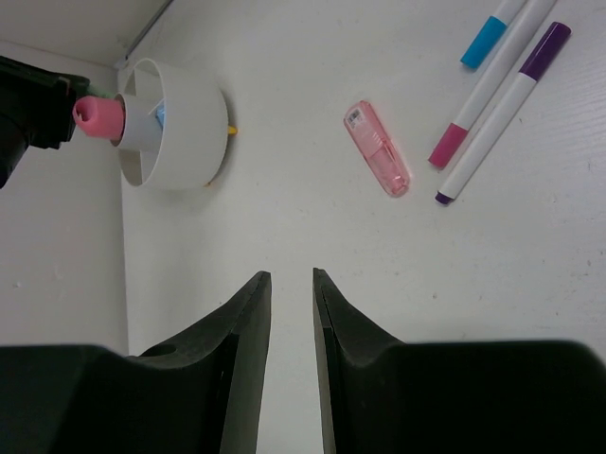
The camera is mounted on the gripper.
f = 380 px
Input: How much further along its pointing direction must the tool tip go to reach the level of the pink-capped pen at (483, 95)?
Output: 0.140 m along the approach axis.
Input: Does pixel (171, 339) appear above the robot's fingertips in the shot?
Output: No.
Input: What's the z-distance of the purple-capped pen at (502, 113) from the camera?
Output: Somewhere near 0.233 m.
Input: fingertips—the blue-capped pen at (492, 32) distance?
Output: That's about 0.210 m.
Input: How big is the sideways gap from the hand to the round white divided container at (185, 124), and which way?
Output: Something like 0.125 m left.
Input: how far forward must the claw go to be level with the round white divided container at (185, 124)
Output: 0.273 m or so.
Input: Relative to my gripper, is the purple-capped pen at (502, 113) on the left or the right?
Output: Hmm, right.
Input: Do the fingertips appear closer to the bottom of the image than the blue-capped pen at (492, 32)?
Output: Yes.
